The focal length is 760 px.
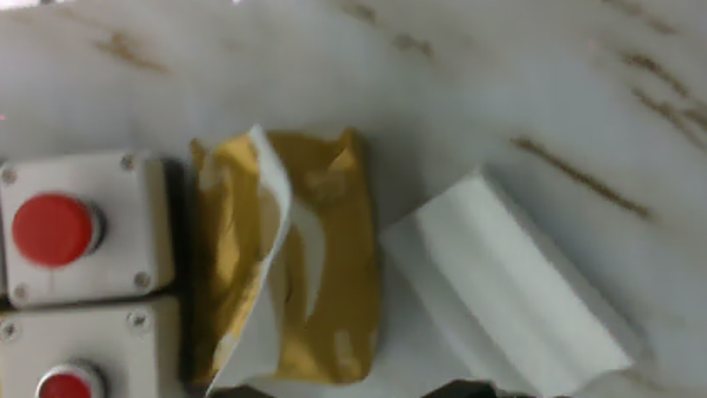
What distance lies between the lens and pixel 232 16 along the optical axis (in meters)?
0.429

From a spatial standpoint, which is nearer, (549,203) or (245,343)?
(245,343)

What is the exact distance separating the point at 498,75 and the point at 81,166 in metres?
0.224

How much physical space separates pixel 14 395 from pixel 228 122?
0.174 m

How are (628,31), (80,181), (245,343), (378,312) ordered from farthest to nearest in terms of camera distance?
(628,31) > (378,312) > (80,181) > (245,343)

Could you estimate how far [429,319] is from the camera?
42.3 cm

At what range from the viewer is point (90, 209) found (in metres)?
0.350

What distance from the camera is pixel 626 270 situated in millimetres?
418

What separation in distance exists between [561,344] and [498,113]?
130mm

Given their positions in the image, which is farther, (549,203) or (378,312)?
(549,203)

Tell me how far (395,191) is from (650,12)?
17.2cm

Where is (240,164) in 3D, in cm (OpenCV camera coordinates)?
(-5.7, -1.7, 38.2)

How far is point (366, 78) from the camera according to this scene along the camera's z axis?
0.425 m

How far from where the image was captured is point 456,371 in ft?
1.385

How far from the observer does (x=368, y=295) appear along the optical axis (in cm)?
38.7

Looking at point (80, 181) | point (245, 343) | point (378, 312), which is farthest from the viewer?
point (378, 312)

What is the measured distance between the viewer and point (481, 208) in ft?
1.358

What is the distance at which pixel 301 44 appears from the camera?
427 millimetres

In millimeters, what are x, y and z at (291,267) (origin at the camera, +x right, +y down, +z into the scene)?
(-30, 33, 366)

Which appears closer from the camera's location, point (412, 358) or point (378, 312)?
point (378, 312)

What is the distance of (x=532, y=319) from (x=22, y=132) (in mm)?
302

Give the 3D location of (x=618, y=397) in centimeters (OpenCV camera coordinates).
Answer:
(14.5, 10.8, 41.8)

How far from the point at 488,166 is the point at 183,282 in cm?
17.7
